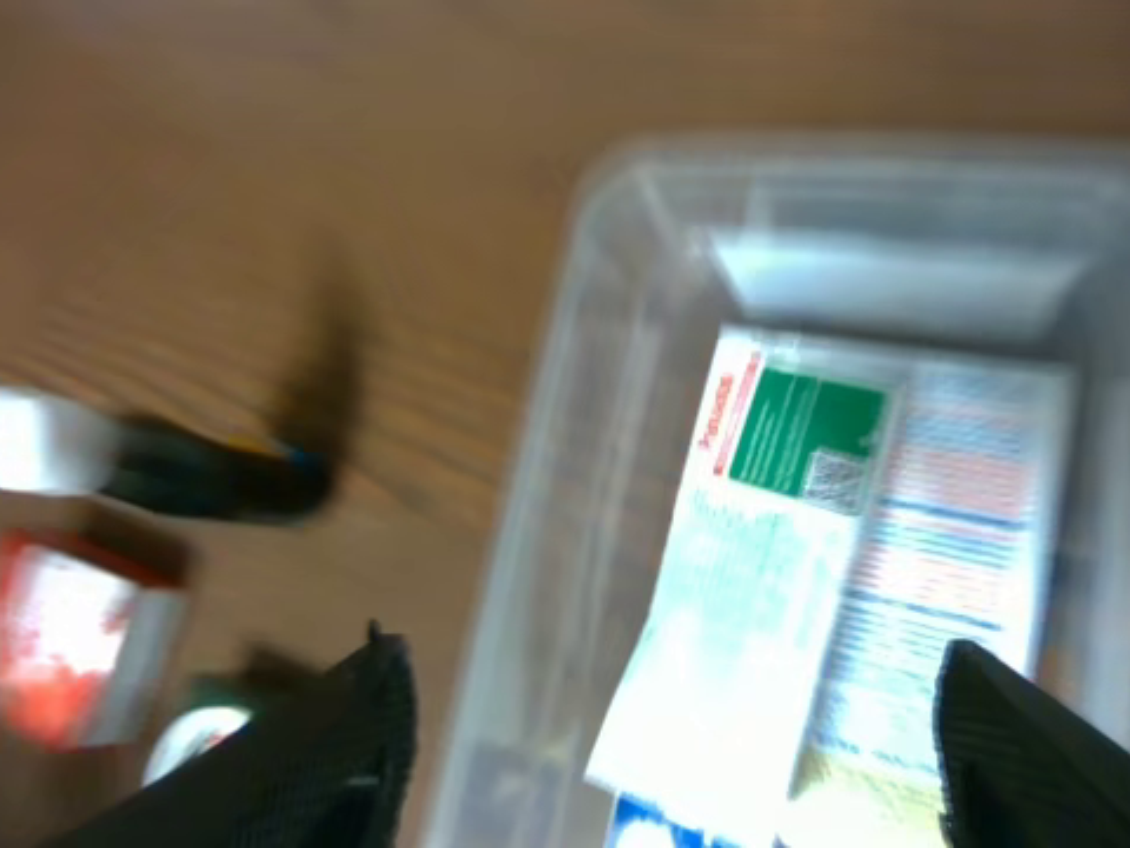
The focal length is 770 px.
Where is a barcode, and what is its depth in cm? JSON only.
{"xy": [834, 472], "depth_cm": 19.7}
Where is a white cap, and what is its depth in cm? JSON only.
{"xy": [24, 439], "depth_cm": 22.4}
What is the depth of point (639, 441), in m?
0.279
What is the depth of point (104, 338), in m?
0.393
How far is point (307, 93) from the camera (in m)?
0.381
